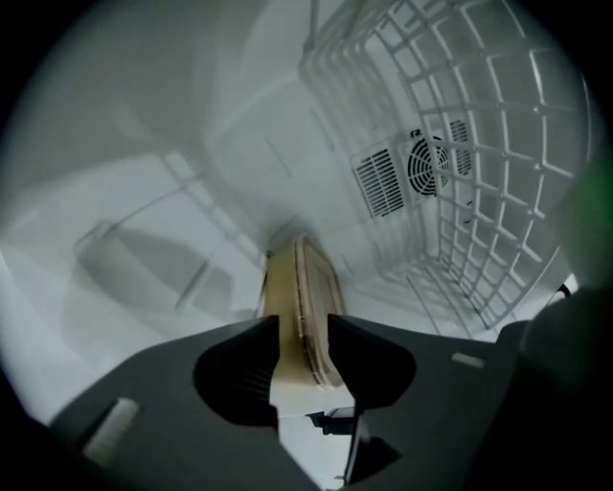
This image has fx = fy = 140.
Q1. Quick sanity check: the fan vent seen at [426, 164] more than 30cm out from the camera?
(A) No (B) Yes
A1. (A) No

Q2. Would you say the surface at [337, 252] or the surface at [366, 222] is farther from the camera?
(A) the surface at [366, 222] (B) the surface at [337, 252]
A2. (B) the surface at [337, 252]

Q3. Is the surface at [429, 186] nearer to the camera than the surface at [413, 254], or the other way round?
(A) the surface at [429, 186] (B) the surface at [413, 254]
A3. (A) the surface at [429, 186]

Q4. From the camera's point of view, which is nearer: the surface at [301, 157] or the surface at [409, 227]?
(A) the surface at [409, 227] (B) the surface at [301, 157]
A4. (B) the surface at [301, 157]

